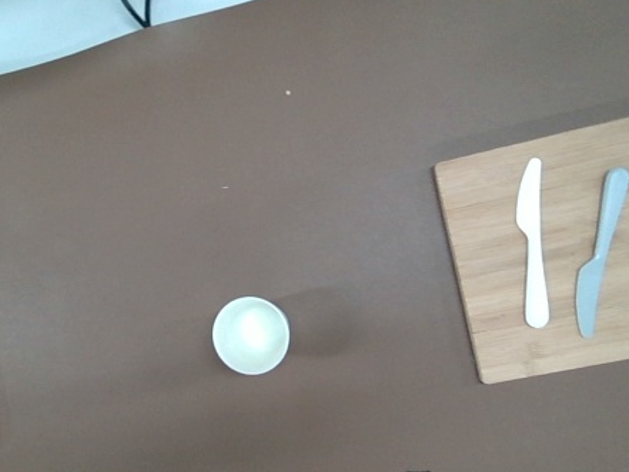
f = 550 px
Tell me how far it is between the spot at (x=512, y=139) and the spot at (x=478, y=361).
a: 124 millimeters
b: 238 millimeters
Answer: b
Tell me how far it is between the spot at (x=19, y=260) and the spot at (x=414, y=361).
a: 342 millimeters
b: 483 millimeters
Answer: b
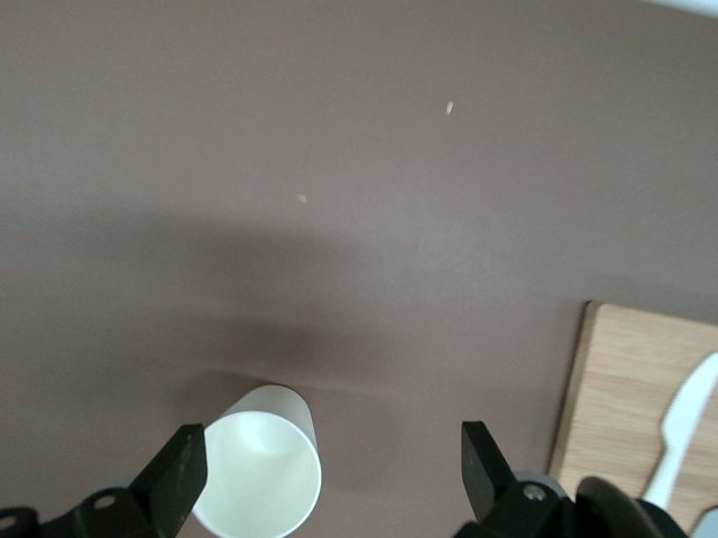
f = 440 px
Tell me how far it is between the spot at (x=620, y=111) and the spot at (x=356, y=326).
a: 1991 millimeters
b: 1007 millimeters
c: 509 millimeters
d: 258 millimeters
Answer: d
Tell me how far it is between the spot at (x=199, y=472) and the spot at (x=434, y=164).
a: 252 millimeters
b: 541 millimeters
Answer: a
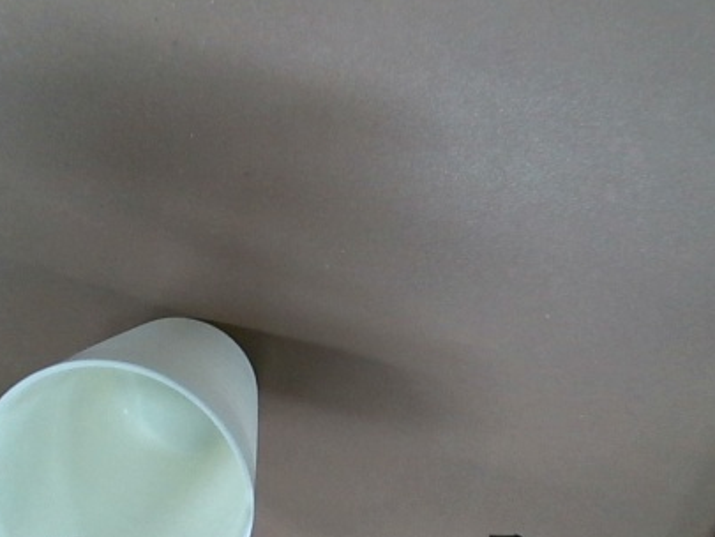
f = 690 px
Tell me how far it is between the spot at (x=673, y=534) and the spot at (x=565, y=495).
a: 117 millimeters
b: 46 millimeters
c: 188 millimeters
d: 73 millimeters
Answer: b
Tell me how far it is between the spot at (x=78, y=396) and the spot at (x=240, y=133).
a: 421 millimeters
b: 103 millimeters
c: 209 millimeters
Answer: b
